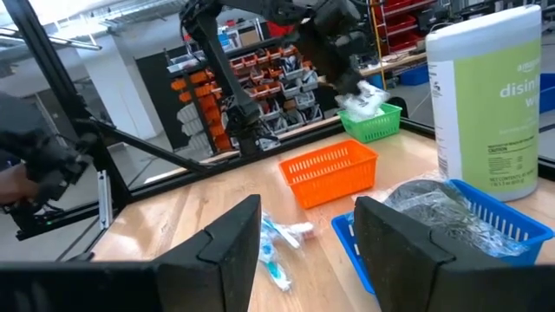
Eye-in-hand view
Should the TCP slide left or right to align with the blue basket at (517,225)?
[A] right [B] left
A
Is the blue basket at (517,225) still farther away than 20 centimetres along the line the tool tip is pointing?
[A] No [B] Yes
A
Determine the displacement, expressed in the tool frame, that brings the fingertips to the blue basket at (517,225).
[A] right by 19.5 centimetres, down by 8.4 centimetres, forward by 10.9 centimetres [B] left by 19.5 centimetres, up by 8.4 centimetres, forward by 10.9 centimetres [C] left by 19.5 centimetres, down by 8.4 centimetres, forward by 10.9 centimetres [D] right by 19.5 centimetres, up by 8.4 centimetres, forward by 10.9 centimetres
A
